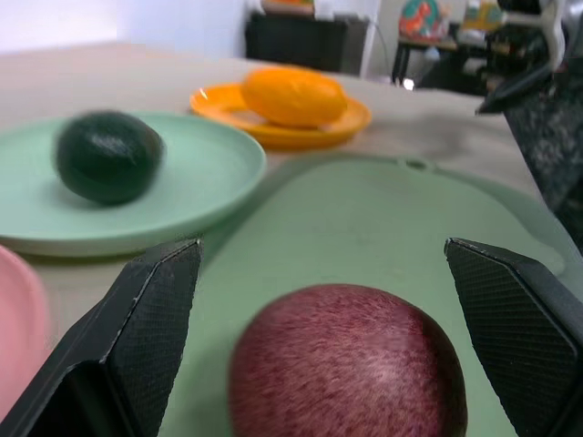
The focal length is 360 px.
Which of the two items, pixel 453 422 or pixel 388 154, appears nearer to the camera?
pixel 453 422

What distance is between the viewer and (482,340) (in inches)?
3.11

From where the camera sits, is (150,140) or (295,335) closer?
(295,335)

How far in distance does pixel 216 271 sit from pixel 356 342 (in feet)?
0.34

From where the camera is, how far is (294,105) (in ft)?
1.14

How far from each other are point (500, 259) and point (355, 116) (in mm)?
334

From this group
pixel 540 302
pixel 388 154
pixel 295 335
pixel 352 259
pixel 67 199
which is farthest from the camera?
pixel 388 154

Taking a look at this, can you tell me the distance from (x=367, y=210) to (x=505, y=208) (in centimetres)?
10.6

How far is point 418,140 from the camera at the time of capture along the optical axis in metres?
0.37

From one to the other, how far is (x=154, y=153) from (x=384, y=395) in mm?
194

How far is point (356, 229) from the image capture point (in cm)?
21.6

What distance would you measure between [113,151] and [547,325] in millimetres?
209

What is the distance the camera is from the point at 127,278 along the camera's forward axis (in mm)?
71

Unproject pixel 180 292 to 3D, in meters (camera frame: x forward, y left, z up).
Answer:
(0.086, 0.027, -0.017)

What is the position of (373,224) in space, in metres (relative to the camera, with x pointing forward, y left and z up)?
(0.223, -0.050, -0.002)

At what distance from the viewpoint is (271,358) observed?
0.08 meters

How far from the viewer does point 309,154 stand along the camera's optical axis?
0.31 meters

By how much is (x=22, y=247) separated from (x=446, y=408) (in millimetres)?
179

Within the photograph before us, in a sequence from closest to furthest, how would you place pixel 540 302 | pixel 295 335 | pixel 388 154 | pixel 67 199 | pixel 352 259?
pixel 540 302, pixel 295 335, pixel 352 259, pixel 67 199, pixel 388 154

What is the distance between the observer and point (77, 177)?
199 millimetres

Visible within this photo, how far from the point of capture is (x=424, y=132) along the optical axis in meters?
0.40

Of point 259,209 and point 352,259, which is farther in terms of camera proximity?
point 259,209

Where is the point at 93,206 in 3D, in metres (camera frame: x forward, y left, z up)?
(0.214, 0.119, 0.009)
